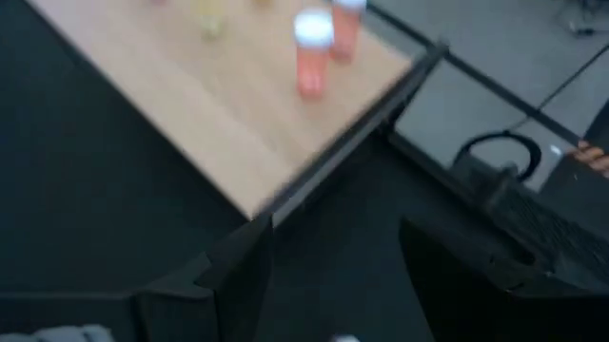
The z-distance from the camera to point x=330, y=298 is 32.8 cm.
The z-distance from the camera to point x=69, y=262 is 33.2 cm.
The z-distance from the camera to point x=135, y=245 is 34.1 cm.
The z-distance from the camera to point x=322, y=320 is 31.9 cm.
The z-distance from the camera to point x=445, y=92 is 151.3 cm.
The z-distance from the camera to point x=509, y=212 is 36.0 cm.
